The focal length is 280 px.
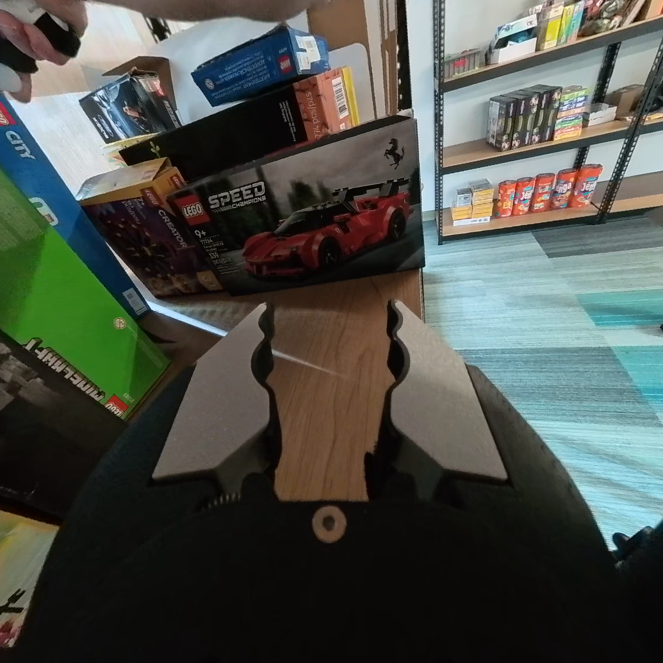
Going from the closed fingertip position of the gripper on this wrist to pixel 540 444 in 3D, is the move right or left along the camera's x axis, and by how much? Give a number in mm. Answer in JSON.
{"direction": "right", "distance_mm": 50}

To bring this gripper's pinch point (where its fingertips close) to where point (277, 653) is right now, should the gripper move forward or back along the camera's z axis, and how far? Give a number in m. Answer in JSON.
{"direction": "back", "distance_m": 0.115}

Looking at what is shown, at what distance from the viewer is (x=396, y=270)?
321mm

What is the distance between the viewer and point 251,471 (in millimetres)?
69

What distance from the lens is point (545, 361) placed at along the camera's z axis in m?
1.485

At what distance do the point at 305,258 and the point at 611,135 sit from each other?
2.771 m

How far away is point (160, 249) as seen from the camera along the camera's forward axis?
14.64 inches

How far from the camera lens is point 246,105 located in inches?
11.17

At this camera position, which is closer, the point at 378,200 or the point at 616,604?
the point at 616,604

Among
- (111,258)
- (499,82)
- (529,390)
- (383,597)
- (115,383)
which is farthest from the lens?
(499,82)

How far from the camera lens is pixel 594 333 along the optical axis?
153.6 cm

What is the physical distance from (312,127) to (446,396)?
313 mm

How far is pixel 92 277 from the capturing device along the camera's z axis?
24.0 centimetres

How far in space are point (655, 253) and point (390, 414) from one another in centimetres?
286.8

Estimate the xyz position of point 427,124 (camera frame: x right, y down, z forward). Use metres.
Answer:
(0.859, -1.853, 2.494)

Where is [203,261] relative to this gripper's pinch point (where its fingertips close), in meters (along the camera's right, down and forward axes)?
(-0.171, -0.078, 0.220)

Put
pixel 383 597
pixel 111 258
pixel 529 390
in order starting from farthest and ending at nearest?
pixel 529 390, pixel 111 258, pixel 383 597

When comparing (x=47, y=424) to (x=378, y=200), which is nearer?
(x=47, y=424)

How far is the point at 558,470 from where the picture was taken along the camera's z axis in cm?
6.1

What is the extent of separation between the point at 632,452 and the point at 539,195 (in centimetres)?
215.7

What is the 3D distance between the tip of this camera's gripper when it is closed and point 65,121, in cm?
78.0

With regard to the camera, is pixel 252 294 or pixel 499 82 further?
pixel 499 82

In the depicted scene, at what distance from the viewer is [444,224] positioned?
272.6 cm

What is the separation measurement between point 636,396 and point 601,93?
2426 millimetres

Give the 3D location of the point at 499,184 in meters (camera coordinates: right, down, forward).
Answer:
(1.464, -1.283, 2.430)

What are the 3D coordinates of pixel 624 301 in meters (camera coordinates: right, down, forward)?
(1.731, -0.179, 1.643)

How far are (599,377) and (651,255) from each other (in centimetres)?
123.1
